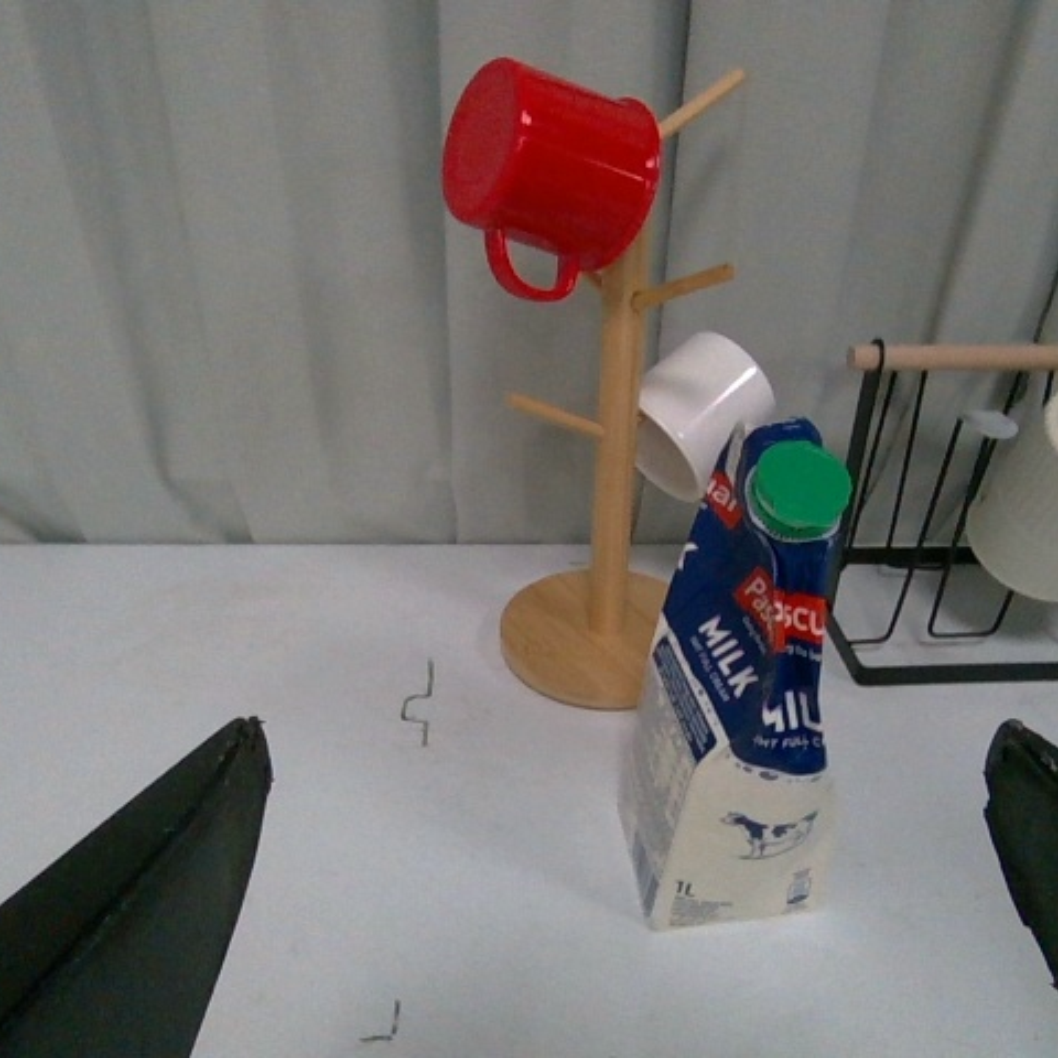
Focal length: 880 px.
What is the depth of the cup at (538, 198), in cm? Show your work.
Real span ~ 8.4 cm
Endpoints: (508, 290), (576, 85)
Span in the image = sqrt((576 - 508)**2 + (290 - 85)**2) = 216 px
Depth = focal length * real span / span in the image = 880 * 8.4 / 216 = 34.2 cm
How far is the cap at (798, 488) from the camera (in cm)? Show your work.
Real span ~ 3.2 cm
Endpoints: (776, 535), (819, 448)
Span in the image = sqrt((819 - 776)**2 + (535 - 448)**2) = 97 px
Depth = focal length * real span / span in the image = 880 * 3.2 / 97 = 29.0 cm
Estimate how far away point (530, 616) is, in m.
0.534
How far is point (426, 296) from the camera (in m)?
0.509
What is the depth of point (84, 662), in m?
0.512
